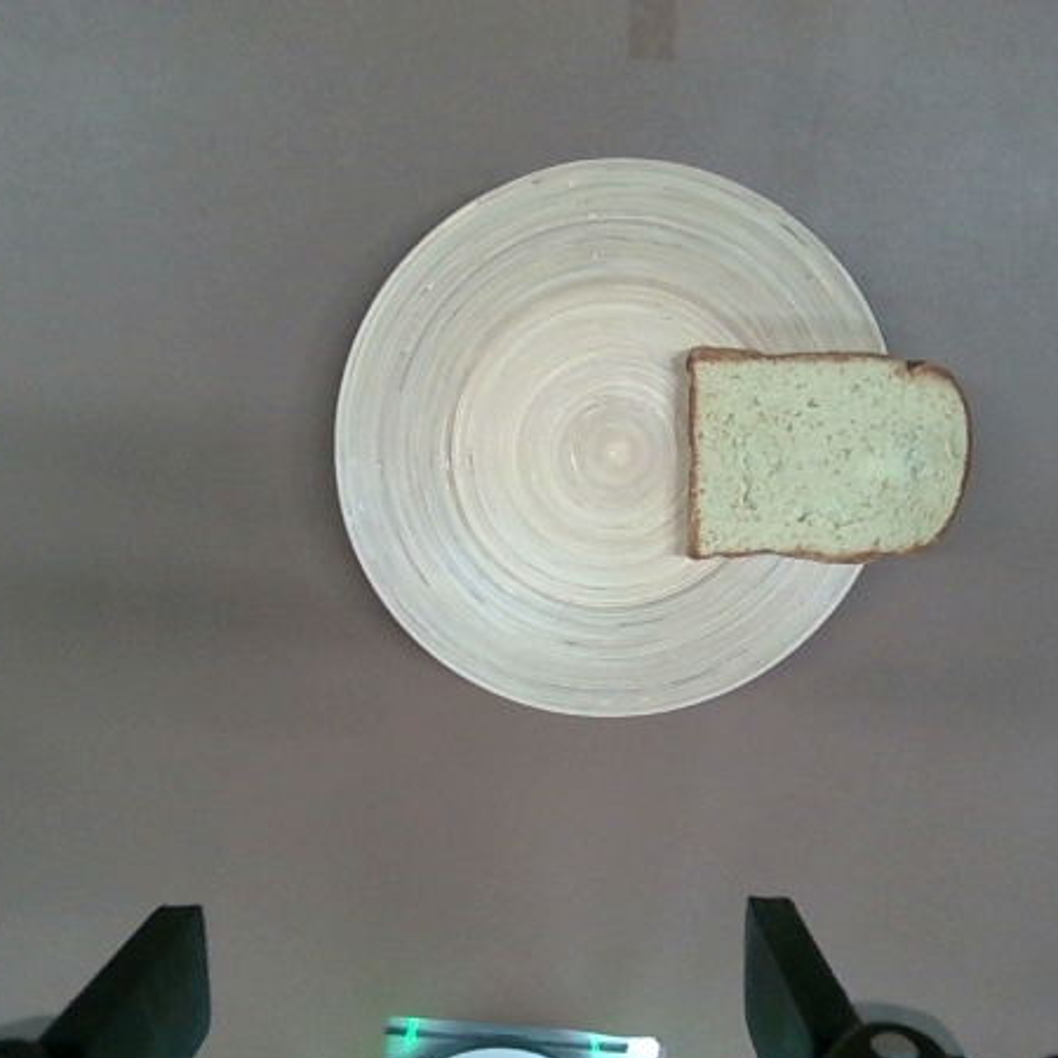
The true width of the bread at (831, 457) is 14 cm.
